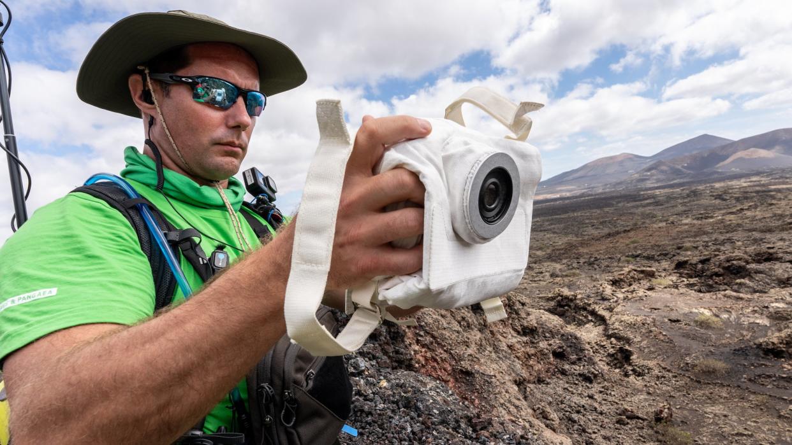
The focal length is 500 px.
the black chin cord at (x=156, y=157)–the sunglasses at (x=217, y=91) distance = 126 mm
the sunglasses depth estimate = 673 mm
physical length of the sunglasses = 164 mm
